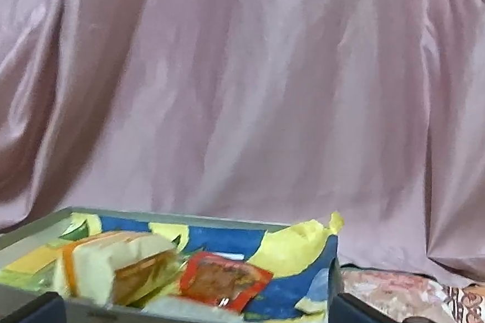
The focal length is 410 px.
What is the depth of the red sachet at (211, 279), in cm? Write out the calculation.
Physical size ≈ 7.1 cm
Endpoints: (183, 271), (258, 293)
Size in the image = √((258 − 183)² + (293 − 271)²) = 78 px
Depth = focal length × physical size ÷ size in the image = 410 × 7.1 ÷ 78 = 37.3 cm
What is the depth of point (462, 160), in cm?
51.6
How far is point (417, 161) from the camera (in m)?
0.590
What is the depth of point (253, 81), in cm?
53.5
